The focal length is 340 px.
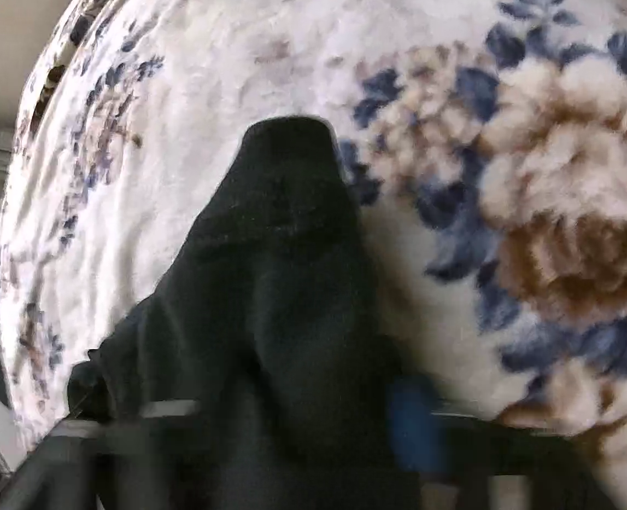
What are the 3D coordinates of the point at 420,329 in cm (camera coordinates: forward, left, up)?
(12.3, -4.1, -2.9)

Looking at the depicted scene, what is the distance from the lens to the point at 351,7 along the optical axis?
0.147 m

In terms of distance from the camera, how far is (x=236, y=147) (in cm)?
17.7

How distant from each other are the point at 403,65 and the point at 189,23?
199mm

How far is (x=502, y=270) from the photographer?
0.108 meters

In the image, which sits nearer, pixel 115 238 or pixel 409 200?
pixel 409 200

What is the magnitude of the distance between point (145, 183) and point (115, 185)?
0.166ft

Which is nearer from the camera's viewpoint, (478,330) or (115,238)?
(478,330)

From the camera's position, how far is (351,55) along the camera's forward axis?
0.145 m

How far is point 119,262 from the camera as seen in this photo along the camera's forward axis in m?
0.227

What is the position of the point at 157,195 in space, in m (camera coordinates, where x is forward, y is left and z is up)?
(0.209, 0.107, 0.040)

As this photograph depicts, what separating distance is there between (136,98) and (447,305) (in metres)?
0.284

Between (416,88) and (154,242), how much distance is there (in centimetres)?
18.2

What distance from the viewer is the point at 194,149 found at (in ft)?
0.638

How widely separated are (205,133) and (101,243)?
142mm

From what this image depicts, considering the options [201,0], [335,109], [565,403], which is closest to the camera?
[565,403]

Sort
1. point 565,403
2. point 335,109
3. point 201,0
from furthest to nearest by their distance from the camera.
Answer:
point 201,0, point 335,109, point 565,403

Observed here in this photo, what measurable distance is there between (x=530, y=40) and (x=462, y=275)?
11.0 centimetres

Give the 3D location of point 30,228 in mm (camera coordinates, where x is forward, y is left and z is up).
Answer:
(372, 429, 40)

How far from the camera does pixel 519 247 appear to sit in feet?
0.346

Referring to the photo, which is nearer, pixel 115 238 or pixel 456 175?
pixel 456 175

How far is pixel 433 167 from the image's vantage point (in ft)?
0.407

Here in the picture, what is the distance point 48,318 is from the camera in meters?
0.312
